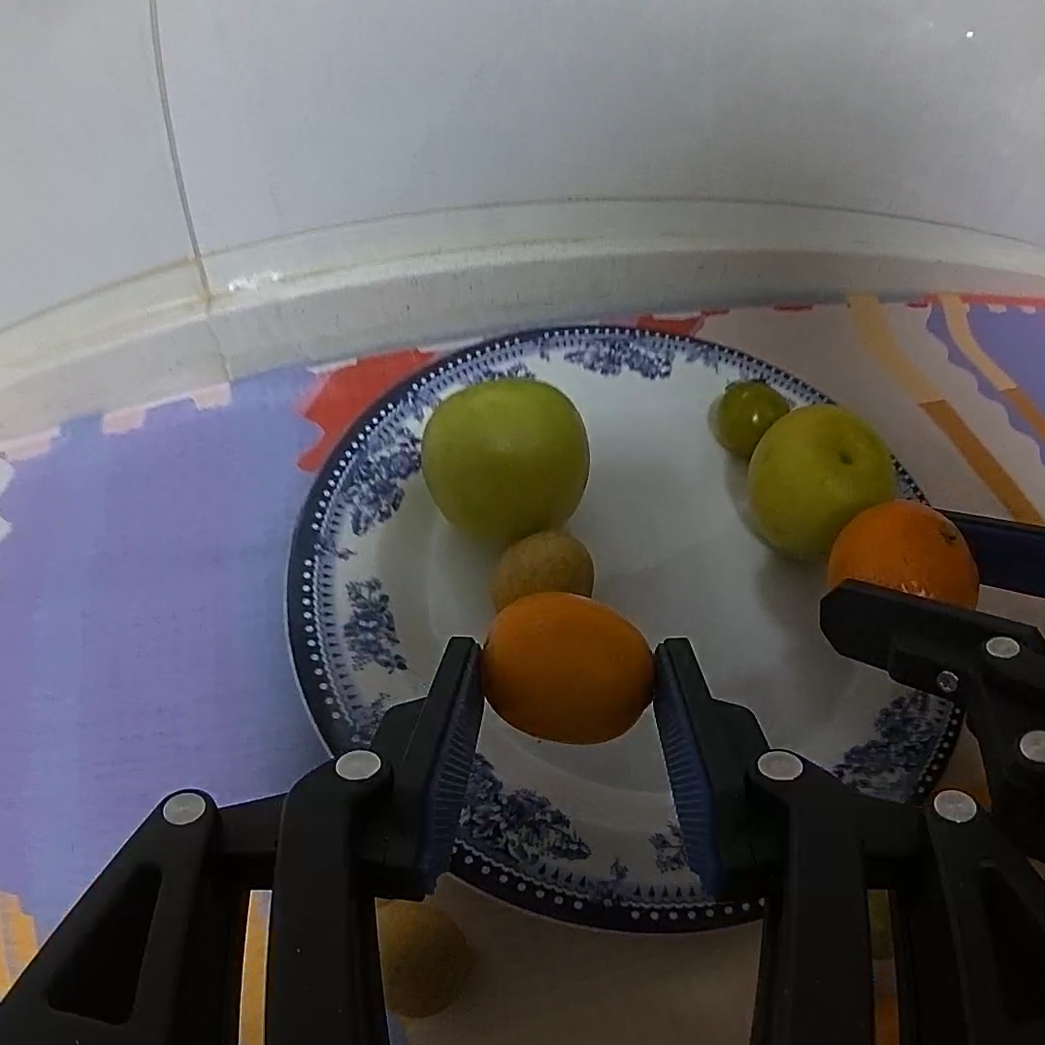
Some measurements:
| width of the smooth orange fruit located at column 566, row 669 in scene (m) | 0.032 |
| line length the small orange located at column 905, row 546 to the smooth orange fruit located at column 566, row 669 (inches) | 3.3 |
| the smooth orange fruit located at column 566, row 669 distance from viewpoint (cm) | 10.3 |
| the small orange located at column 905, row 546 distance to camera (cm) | 12.2 |
